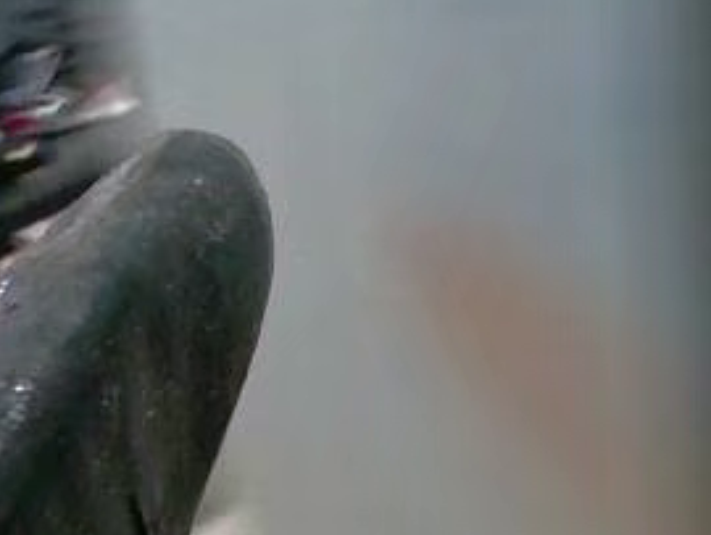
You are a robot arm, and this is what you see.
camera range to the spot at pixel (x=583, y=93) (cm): 9.6
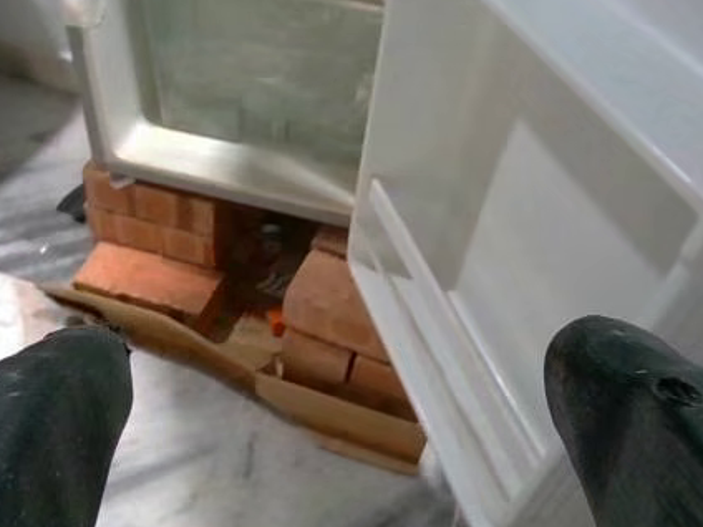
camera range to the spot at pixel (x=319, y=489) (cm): 83.4
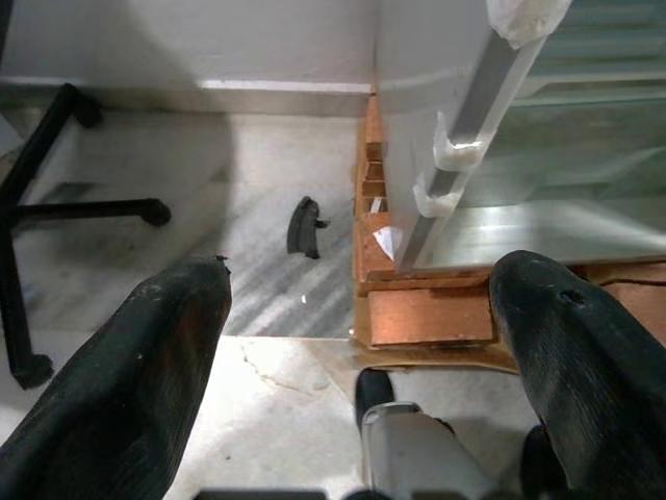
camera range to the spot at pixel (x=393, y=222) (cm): 57.4
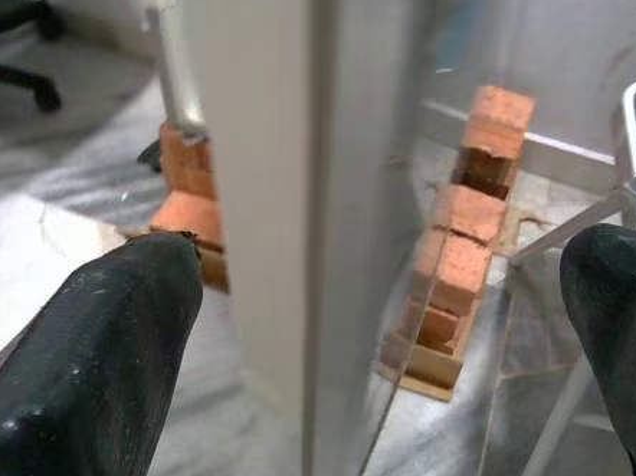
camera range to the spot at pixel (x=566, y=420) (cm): 63.7
